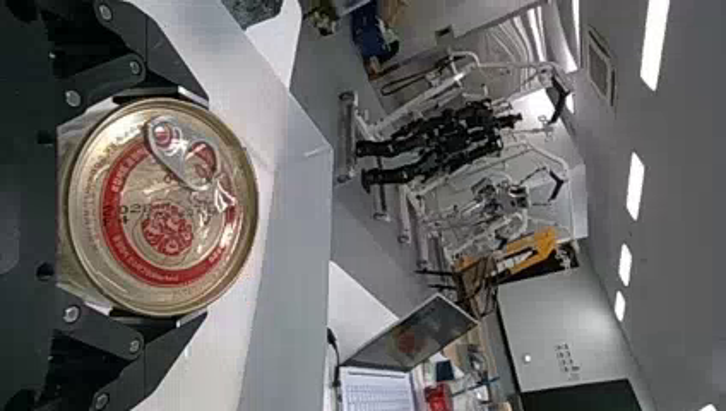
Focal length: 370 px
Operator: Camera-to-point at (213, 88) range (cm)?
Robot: approximately 37.5 cm
